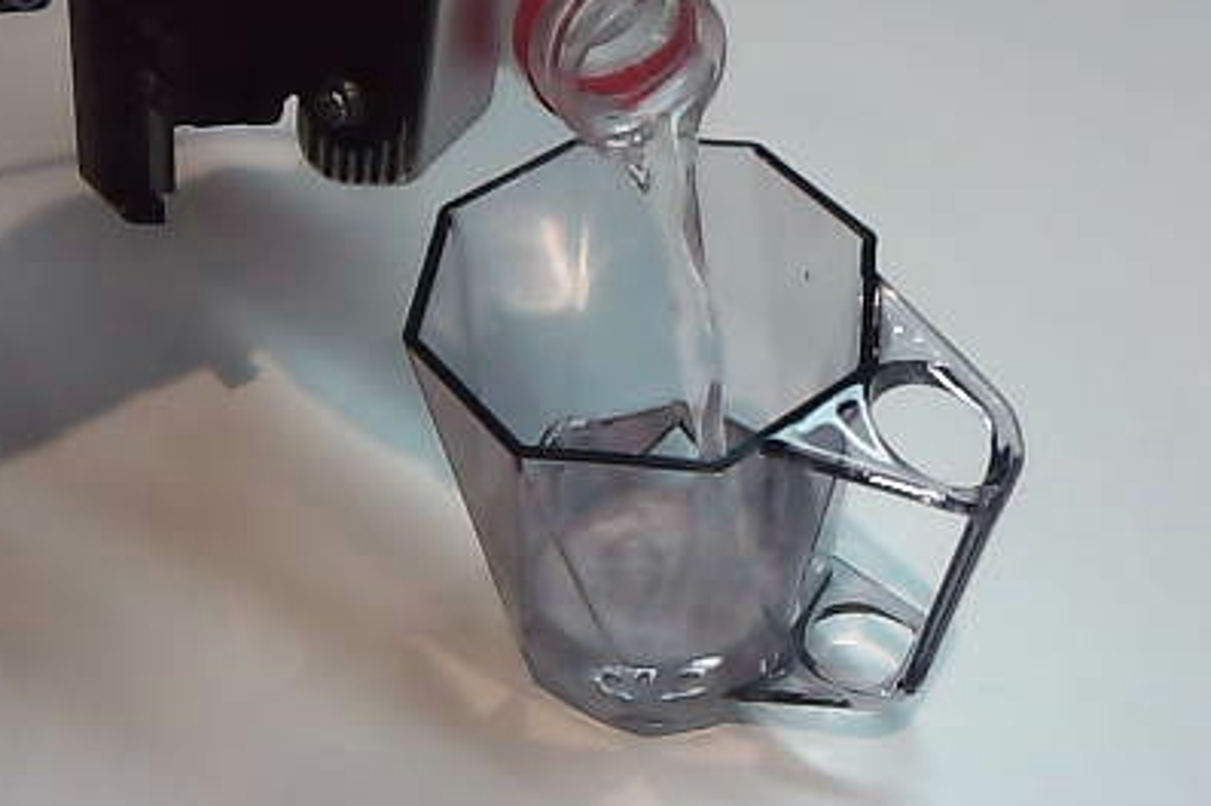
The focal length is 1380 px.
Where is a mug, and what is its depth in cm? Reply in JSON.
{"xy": [675, 584], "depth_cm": 24.7}
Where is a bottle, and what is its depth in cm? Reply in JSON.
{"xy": [614, 22], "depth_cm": 20.5}
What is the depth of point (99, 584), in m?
0.316
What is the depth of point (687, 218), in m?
0.257
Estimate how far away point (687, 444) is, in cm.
30.8
